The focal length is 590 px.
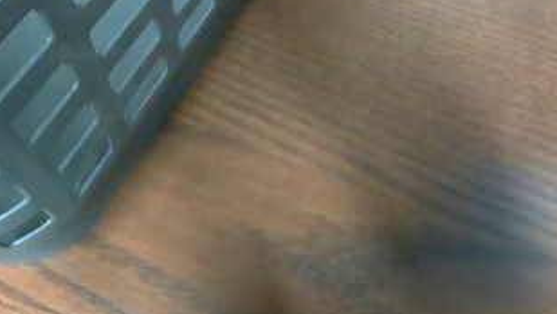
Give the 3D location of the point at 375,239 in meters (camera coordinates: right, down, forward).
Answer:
(0.040, 0.033, 0.235)

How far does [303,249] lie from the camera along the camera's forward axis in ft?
0.77

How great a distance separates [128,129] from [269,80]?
7.4 centimetres

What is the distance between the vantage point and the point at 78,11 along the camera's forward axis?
0.15 m

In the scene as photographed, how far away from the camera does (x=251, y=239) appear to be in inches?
9.33

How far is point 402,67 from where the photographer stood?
0.27m

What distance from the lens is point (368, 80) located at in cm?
26.6

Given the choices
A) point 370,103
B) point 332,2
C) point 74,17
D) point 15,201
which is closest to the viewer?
point 74,17

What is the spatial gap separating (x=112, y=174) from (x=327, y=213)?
8.6 cm

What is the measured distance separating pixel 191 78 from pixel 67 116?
9.7 cm

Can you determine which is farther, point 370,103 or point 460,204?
point 370,103

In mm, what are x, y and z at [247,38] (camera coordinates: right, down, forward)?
(-14, -56, 278)

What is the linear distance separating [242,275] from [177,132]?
7.0cm

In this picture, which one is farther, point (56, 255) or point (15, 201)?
point (56, 255)

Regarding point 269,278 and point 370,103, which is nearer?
point 269,278

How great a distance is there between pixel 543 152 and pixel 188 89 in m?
0.16

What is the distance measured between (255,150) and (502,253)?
11.0 cm

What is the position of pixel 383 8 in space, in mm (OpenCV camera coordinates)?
(51, -73, 284)

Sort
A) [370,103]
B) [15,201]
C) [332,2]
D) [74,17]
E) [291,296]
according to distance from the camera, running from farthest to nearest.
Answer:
[332,2], [370,103], [291,296], [15,201], [74,17]

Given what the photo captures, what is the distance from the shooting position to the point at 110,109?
0.650 ft

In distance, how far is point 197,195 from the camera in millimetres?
246

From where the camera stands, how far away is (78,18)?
0.15 metres

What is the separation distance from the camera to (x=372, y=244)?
23.4 centimetres
